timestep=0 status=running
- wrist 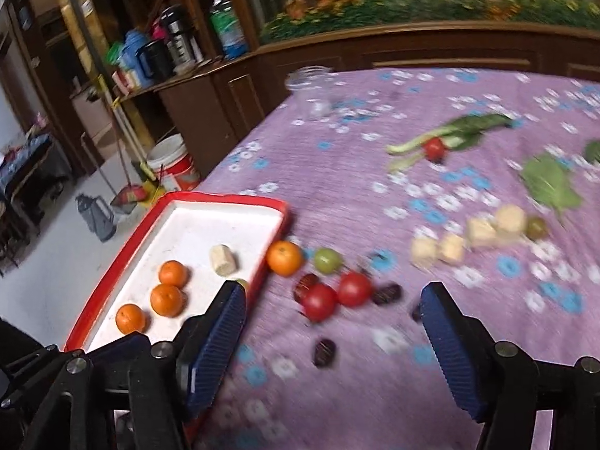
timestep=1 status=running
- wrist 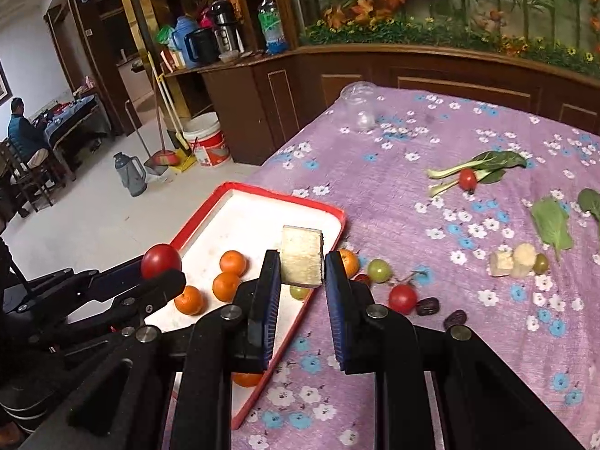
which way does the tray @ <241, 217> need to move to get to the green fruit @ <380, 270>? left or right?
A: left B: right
B
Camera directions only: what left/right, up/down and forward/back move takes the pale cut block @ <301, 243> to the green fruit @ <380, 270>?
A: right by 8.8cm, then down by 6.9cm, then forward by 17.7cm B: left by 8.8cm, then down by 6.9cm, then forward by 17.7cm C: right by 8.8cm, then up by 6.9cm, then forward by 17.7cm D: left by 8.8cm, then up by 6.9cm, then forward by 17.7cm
A
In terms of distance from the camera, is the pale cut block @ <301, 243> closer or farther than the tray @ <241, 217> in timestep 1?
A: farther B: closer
B
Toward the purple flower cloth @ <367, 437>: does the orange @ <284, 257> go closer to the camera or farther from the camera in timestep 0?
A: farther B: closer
B
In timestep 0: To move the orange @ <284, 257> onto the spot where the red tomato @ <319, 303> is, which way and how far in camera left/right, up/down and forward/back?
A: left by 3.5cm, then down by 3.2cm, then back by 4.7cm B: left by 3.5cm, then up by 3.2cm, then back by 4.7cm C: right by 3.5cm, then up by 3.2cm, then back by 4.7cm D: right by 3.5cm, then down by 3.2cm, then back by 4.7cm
D
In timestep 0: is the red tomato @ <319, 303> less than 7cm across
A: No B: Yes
B
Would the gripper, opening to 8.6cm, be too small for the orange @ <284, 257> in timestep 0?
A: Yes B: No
B
